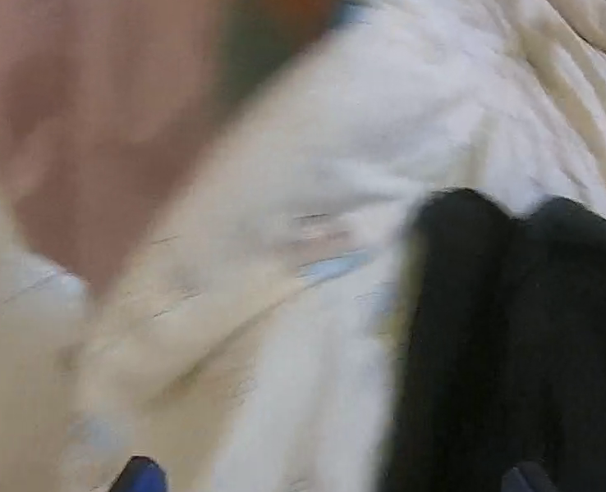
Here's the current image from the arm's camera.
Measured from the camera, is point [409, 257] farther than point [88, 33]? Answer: no
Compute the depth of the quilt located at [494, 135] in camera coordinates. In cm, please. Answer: 46.4 centimetres
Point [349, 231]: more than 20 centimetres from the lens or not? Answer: yes
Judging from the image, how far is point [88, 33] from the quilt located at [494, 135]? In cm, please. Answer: 41.4 centimetres
